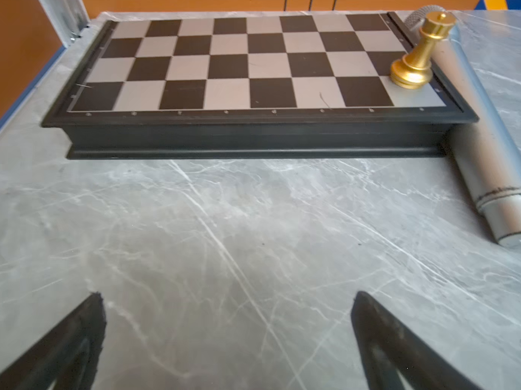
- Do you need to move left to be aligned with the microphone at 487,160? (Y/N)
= N
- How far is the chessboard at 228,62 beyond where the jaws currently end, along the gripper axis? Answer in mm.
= 182
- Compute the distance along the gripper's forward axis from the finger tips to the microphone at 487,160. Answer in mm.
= 88
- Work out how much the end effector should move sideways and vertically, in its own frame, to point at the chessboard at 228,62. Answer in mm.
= right 3 / up 60
